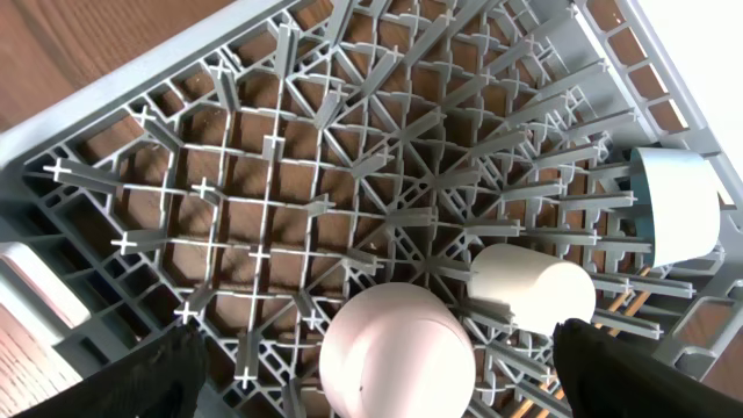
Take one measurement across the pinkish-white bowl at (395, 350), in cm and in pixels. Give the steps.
True size ≈ 11.1 cm
Opposite edges: (320, 350), (473, 350)
Size in the image = 473 − 320 = 153 px
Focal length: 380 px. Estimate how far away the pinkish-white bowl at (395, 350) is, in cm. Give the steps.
Distance from the camera = focal length × true size / size in the image = 380 × 11.1 / 153 = 27.6 cm
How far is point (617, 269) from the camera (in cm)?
41.0
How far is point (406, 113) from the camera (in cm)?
34.9
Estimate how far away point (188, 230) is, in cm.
31.0
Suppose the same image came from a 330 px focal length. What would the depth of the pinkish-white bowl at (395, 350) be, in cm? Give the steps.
Distance from the camera = focal length × true size / size in the image = 330 × 11.1 / 153 = 23.9 cm
